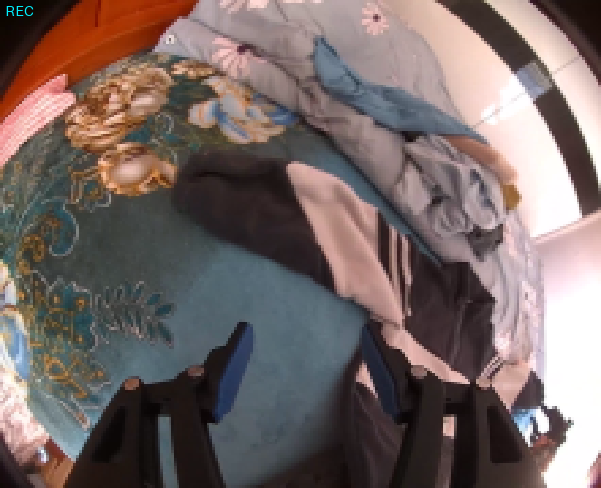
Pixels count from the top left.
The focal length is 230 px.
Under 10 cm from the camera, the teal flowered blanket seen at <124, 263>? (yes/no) No
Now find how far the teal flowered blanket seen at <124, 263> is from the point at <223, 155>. 16.6 cm
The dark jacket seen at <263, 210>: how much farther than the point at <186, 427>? 20.5 cm
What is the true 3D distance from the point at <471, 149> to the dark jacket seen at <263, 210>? 36.6 cm
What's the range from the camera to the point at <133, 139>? 21.8 cm
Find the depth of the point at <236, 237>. 24.1 cm
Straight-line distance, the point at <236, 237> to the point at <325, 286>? 11.9 cm
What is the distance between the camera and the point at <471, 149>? 28.7 cm
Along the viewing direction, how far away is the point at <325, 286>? 27.6 cm
